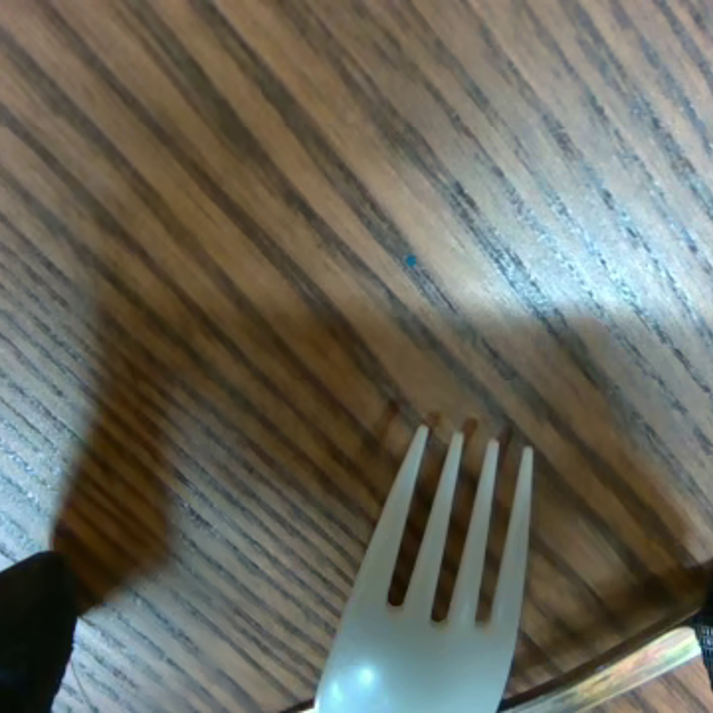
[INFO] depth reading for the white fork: 9.8 centimetres
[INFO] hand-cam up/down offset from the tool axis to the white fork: down 1.3 centimetres
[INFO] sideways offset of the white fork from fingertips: right 0.4 centimetres
